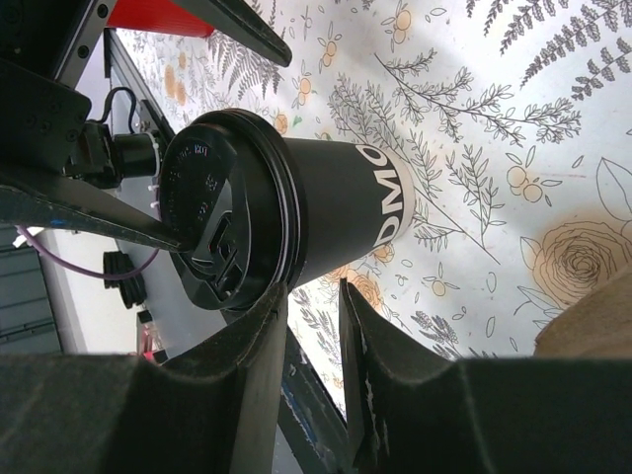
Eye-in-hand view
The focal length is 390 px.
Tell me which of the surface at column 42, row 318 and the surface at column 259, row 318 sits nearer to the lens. The surface at column 259, row 318
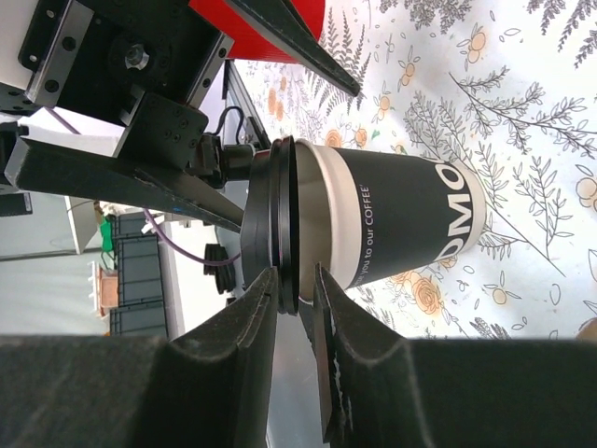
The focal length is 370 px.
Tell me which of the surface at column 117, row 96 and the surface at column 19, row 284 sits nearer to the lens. The surface at column 117, row 96
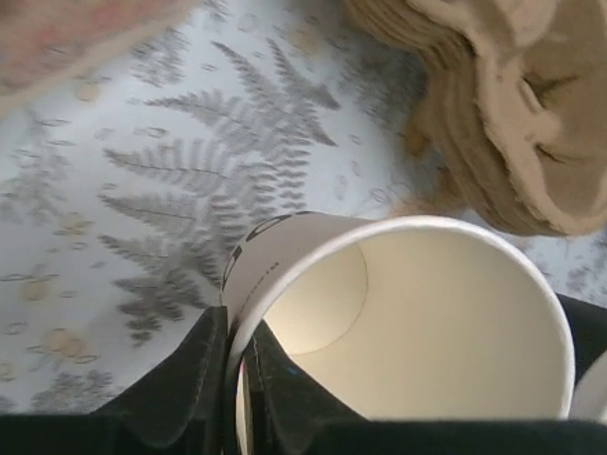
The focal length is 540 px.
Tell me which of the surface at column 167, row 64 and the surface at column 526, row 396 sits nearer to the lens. The surface at column 526, row 396
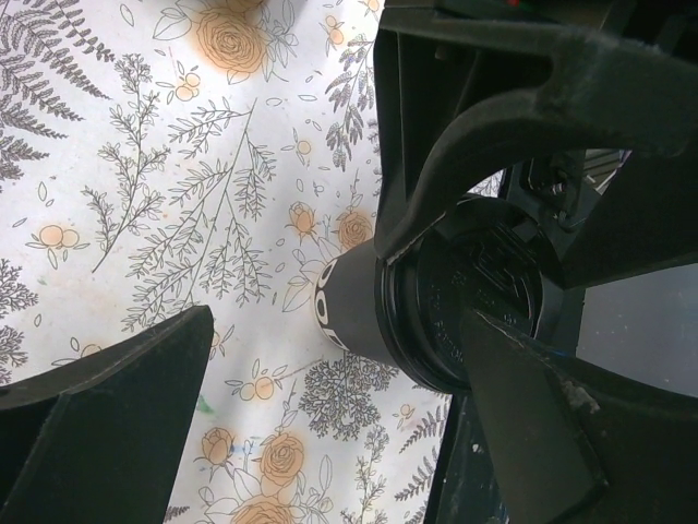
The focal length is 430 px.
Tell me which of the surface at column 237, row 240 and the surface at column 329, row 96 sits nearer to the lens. The surface at column 237, row 240
